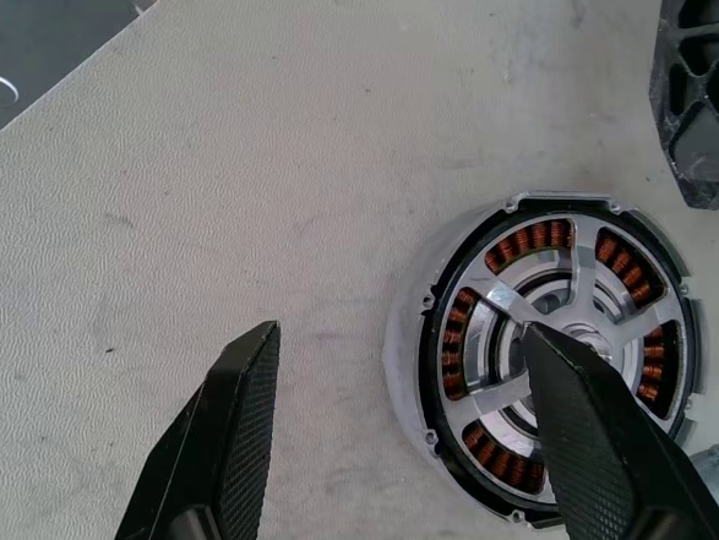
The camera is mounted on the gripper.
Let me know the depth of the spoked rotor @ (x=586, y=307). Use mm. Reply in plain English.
The distance between the lens and the spoked rotor @ (x=586, y=307) is 136 millimeters.
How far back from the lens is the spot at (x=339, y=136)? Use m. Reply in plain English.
The spot at (x=339, y=136) is at a depth of 0.15 meters.
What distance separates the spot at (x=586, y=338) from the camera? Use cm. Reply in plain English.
The range from the camera to the spot at (x=586, y=338) is 14 centimeters.
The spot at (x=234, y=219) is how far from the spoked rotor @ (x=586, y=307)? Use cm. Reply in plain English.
The distance from the spoked rotor @ (x=586, y=307) to the spot at (x=234, y=219) is 10 centimeters.
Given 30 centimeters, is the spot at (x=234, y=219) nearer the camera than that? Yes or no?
yes
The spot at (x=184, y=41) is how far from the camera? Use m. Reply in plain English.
Looking through the camera, the spot at (x=184, y=41) is about 0.14 meters away.
